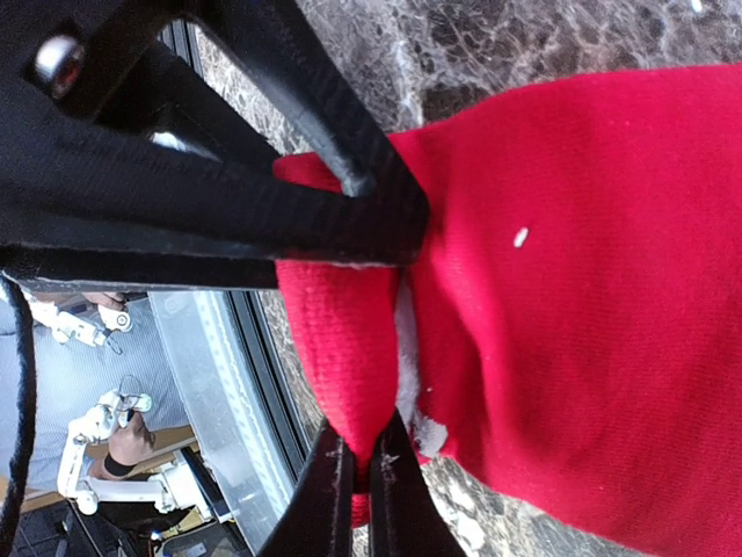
Does reaching the red sock mean moving the hand left or right?
a) left
b) right
=> b
what is distance of the red sock to the camera
a) 1.0 inches
b) 2.1 inches
=> b
